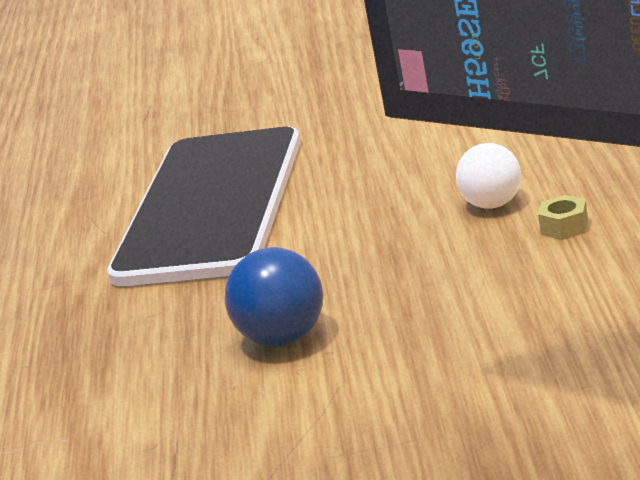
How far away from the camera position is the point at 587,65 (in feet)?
1.613

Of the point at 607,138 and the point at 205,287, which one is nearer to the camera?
the point at 607,138

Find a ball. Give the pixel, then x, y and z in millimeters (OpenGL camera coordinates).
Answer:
(488, 176), at (74, 28, -702)

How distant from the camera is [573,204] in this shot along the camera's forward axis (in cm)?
69.0

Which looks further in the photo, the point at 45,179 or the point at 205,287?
the point at 45,179

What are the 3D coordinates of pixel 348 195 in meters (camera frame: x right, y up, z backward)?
(0.014, 0.021, -0.760)

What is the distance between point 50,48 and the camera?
1.036 m

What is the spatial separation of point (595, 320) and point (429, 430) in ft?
0.292

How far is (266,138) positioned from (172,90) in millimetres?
128

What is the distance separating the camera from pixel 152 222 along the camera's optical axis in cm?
75.5

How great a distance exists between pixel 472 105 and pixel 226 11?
530 mm

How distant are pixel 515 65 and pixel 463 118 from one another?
32 millimetres

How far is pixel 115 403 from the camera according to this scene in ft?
2.078

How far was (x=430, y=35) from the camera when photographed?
52.3 centimetres

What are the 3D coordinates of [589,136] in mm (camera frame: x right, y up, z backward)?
(85, 33, -505)

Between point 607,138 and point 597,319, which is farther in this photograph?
point 597,319

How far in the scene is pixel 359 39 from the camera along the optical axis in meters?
0.943

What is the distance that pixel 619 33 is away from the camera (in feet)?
1.572
